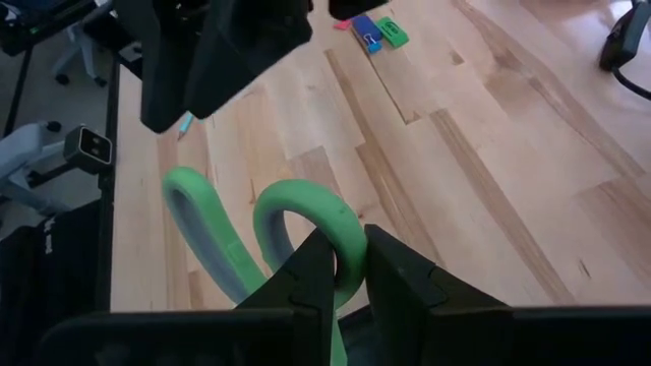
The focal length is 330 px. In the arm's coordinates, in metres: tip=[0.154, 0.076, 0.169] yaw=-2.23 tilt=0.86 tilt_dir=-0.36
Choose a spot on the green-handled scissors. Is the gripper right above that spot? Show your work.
Green-handled scissors: pixel (297, 196)
Going straight down, the gripper lands at: (355, 236)
Error right in the picture ≈ -0.010 m
Error up in the picture ≈ 0.005 m
Picture right, in the arm's axes = (cos(yaw), sin(yaw)) = (cos(-2.23), sin(-2.23)) = (-0.612, -0.790)
Picture up, in the arm's axes = (-sin(yaw), cos(yaw)) = (0.790, -0.612)
Move = error right × picture right + error up × picture up = -0.010 × (-0.612, -0.790) + 0.005 × (0.790, -0.612) = (0.010, 0.005) m
Target = tip + move = (0.154, 0.076) + (0.010, 0.005) = (0.164, 0.081) m
Length of the move = √(0.010² + 0.005²) = 0.011 m
Lined up (within 0.02 m)? 0.011 < 0.02, so yes
